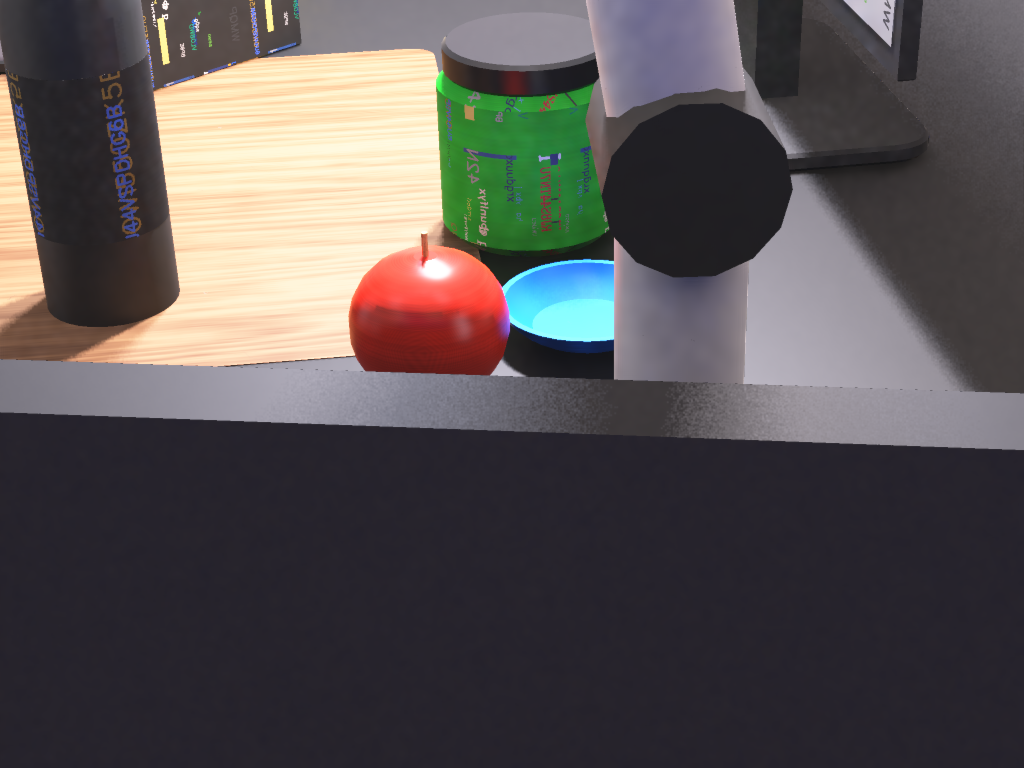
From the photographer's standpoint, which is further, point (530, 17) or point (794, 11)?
point (794, 11)

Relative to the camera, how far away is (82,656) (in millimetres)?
356

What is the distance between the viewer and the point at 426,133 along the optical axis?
3.199ft

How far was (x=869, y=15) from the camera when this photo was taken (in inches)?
29.26

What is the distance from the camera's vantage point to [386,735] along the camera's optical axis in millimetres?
357

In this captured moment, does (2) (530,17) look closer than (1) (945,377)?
No

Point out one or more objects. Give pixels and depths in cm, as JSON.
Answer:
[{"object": "jar", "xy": [519, 134], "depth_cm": 79.8}]

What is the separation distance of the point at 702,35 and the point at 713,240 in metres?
0.065

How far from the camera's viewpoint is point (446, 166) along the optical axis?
83.2cm

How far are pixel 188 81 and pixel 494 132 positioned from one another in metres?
0.326

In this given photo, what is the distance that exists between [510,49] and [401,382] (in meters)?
0.497

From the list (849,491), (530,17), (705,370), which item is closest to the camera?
(849,491)

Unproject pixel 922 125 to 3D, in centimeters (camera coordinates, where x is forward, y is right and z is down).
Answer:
(94.0, 21.9, -13.8)

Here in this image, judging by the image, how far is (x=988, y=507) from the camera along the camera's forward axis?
31.4 centimetres

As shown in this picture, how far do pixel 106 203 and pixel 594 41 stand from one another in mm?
285

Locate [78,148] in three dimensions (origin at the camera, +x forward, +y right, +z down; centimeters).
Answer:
(74.2, -18.2, -9.9)

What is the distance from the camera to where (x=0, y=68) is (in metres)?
1.079

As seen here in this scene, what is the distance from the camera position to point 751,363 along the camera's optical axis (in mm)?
740
